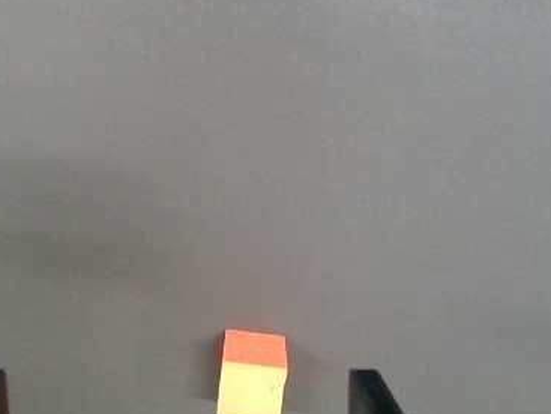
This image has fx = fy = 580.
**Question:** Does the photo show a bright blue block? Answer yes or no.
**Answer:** no

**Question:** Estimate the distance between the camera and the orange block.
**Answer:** ~54.3 centimeters

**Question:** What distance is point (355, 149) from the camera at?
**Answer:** ~54.7 centimeters

